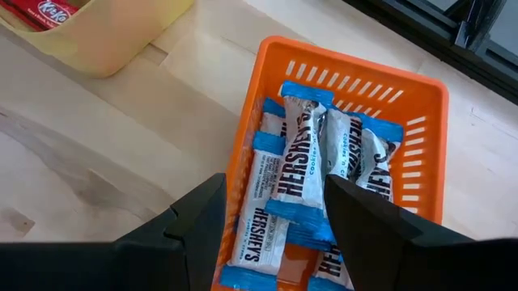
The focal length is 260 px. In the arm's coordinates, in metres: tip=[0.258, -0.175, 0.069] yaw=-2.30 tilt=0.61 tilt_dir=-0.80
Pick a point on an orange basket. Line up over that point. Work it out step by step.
Orange basket: pixel (398, 96)
Where the gripper would land: (272, 194)
Error right in the picture ≈ 0.081 m
Error up in the picture ≈ 0.061 m
Picture right, in the arm's axes = (cos(yaw), sin(yaw)) = (cos(-2.30), sin(-2.30)) = (-0.666, -0.746)
Picture up, in the arm's axes = (-sin(yaw), cos(yaw)) = (0.746, -0.666)
Move = error right × picture right + error up × picture up = 0.081 × (-0.666, -0.746) + 0.061 × (0.746, -0.666) = (-0.008, -0.101) m
Target = tip + move = (0.258, -0.175) + (-0.008, -0.101) = (0.250, -0.276) m
Distance to move = √((-0.008)² + (-0.101)²) = 0.101 m
Already lined up (within 0.02 m)? 0.101 ≥ 0.02, so no
